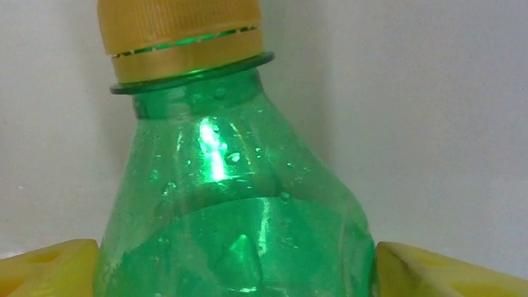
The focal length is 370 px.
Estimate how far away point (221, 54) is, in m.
0.071
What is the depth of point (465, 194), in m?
0.115
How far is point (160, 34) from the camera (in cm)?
6.8
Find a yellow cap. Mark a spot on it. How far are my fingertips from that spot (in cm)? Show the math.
Where the fingertips would meet: at (237, 258), depth ≈ 9.4 cm
Yellow cap: at (174, 20), depth ≈ 6.7 cm
Ahead = object depth - fingertip depth = 6.7 - 9.4 = -2.7 cm
Right of the fingertips ≈ -1.2 cm
Down from the fingertips ≈ -5.3 cm
Distance = √(ahead² + right² + down²) = √((-2.7)² + (-1.2)² + (-5.3)²) = 6.1 cm
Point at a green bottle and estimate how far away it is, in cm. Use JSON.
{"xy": [237, 246], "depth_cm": 6.6}
